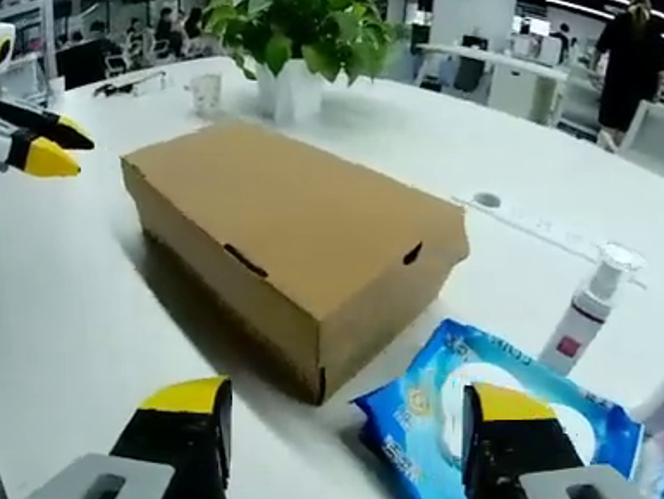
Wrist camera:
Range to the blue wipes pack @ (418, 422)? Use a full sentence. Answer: In this image, the depth of the blue wipes pack @ (418, 422) is roughly 186 millimeters.
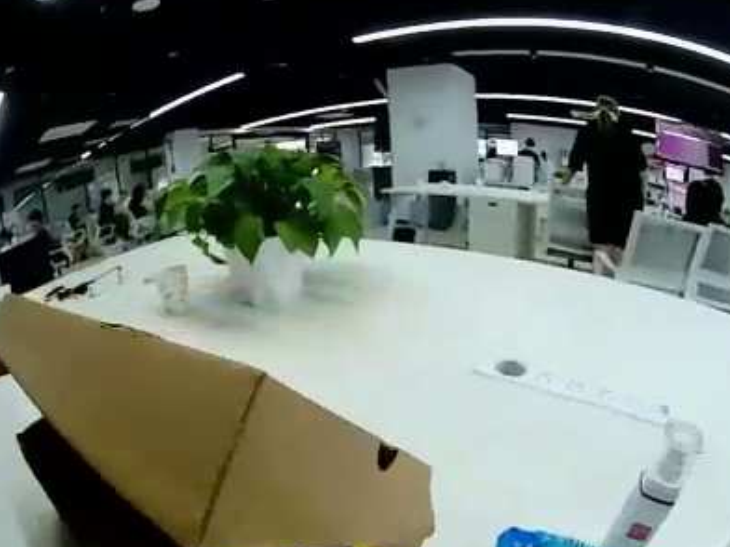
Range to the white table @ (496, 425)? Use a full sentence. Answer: In this image, the depth of the white table @ (496, 425) is roughly 355 millimeters.
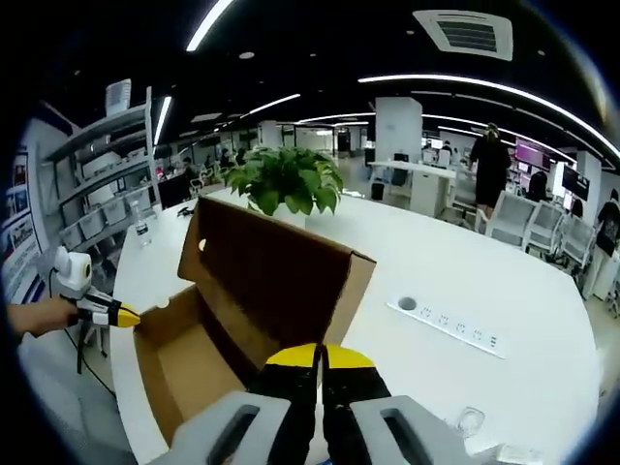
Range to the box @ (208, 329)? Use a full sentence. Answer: In this image, the depth of the box @ (208, 329) is roughly 332 millimeters.
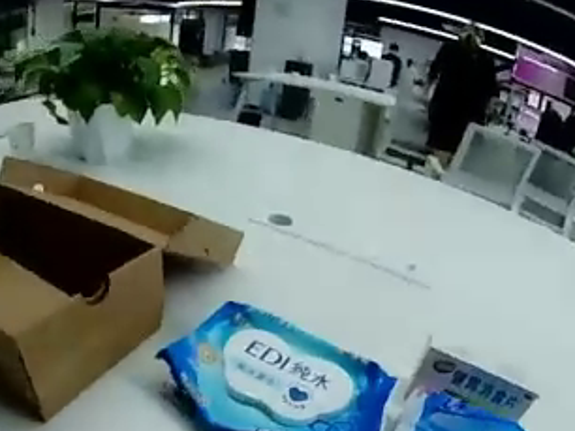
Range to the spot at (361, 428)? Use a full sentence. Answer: In this image, the depth of the spot at (361, 428) is roughly 253 millimeters.
